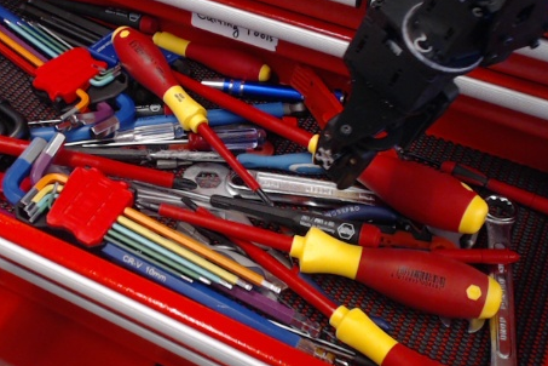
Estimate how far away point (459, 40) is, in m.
0.314
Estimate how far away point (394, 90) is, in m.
0.362
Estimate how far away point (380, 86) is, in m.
0.369
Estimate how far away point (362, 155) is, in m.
0.370
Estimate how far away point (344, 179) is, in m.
0.393
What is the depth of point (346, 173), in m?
0.385
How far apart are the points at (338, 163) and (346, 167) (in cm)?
0.6
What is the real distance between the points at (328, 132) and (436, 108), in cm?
7.2
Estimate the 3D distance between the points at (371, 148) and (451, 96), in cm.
6.0
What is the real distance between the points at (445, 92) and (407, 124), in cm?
3.9
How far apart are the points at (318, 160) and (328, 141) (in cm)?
3.5
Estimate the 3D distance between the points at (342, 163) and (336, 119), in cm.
2.3
